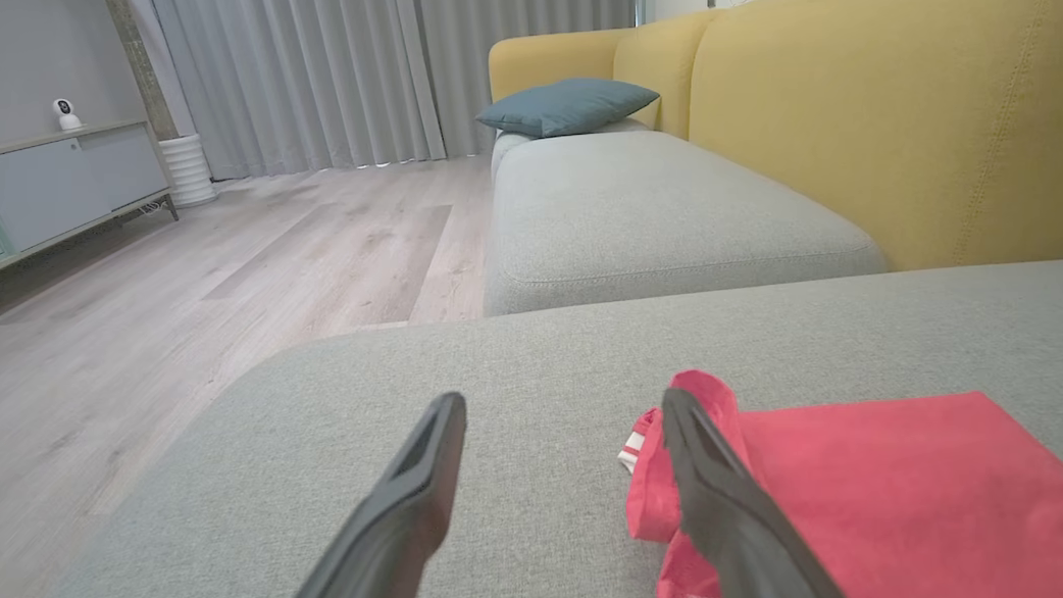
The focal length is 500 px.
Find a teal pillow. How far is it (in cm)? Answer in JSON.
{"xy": [558, 109], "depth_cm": 156.9}
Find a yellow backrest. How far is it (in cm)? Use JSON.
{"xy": [971, 104], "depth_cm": 56.4}
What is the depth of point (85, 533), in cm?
77.1
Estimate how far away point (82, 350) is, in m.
1.328
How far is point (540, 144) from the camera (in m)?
1.431
